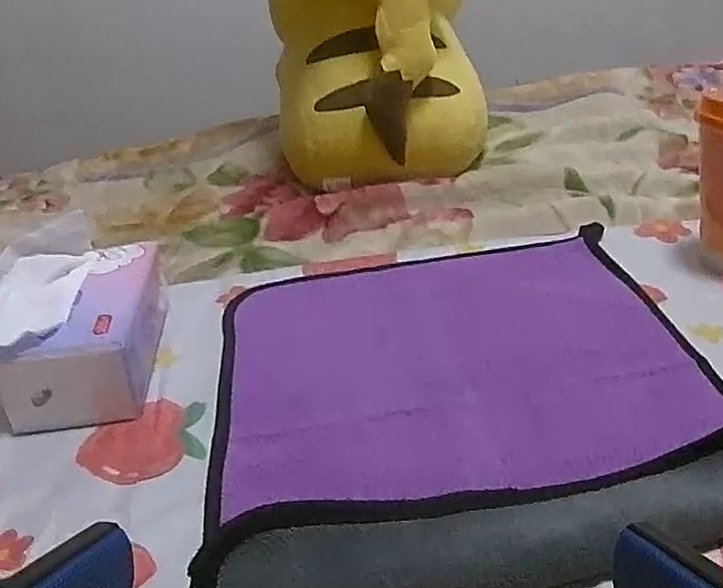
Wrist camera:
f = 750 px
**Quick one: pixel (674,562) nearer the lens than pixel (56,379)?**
Yep

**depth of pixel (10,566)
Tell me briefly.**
13.1 inches from the camera.

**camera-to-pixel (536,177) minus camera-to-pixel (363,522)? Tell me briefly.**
Around 19.1 inches deeper.

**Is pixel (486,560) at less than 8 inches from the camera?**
Nope

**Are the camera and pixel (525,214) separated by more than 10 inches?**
Yep

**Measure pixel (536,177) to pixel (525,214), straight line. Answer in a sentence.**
They're about 3.9 inches apart.

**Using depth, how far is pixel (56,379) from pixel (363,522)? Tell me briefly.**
roughly 9.0 inches

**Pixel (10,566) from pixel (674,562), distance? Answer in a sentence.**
They're about 13.2 inches apart.

